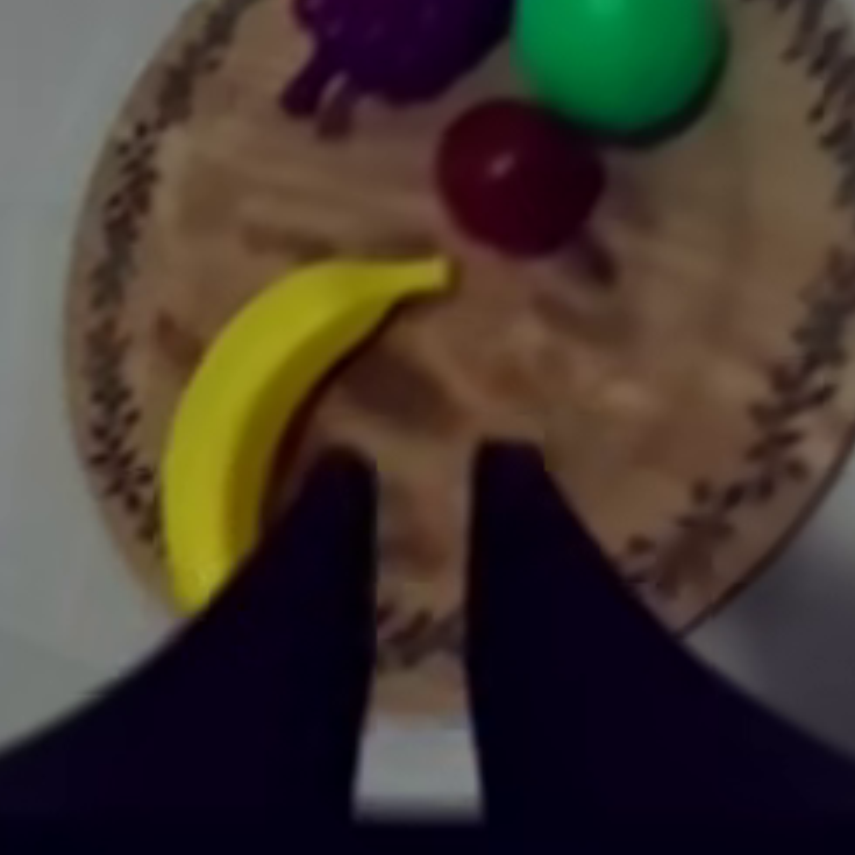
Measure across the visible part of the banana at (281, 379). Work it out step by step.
Physical size ~ 11.3 cm
Edge pixels: (160, 541), (372, 259)
Size in the image = sqrt((372 - 160)**2 + (541 - 259)**2) = 353 px
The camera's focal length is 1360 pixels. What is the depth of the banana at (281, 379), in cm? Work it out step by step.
Distance = focal length * physical size / size in the image = 1360 * 11.3 / 353 = 43.5 cm
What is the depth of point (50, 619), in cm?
46.9
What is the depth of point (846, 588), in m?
0.358
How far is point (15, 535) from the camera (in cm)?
49.0
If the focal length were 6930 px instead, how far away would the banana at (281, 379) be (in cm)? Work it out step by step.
Distance = focal length * physical size / size in the image = 6930 * 11.3 / 353 = 221.8 cm
